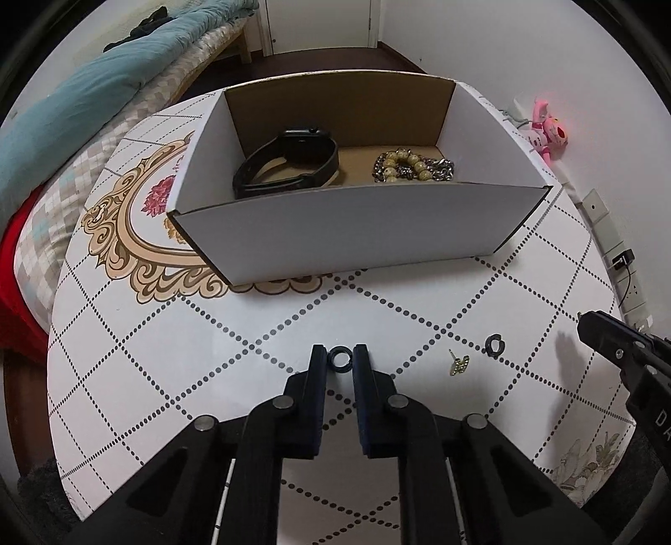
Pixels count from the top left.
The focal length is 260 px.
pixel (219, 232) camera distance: 10 cm
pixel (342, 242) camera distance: 12 cm
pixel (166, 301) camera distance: 15 cm
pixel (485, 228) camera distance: 12 cm
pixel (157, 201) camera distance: 18 cm
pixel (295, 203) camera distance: 9 cm
